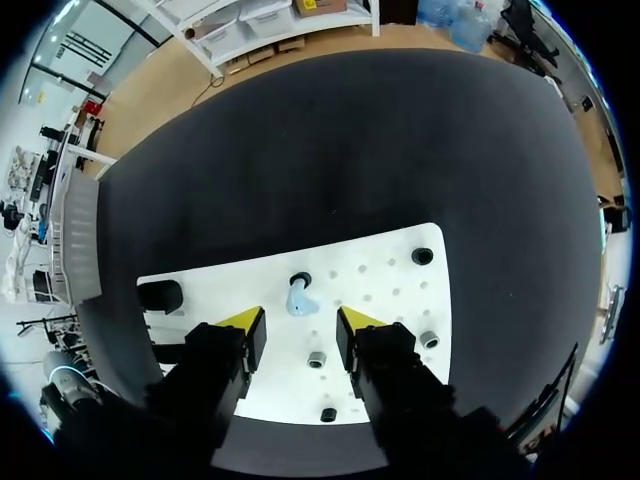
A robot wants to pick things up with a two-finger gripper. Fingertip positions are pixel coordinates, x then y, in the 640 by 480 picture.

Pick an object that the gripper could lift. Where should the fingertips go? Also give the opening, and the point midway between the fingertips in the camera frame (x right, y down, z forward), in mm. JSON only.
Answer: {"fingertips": [[160, 268], [170, 319]], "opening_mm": 50, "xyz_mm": [-135, 57, 161]}

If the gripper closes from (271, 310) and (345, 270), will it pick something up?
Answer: Yes

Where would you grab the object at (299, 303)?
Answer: [[281, 300], [333, 278]]

